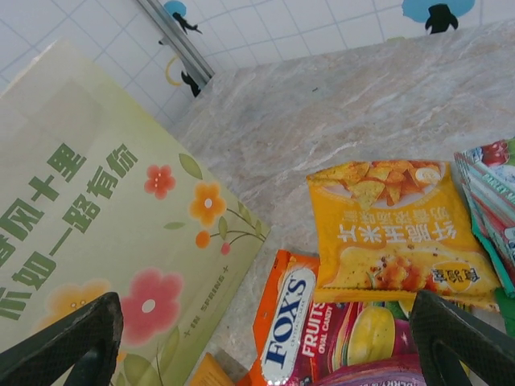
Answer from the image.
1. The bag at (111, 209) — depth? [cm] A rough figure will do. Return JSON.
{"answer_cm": 23}
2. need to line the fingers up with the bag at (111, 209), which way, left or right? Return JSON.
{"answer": "left"}
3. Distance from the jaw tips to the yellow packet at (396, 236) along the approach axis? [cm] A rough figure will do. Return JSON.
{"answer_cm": 13}
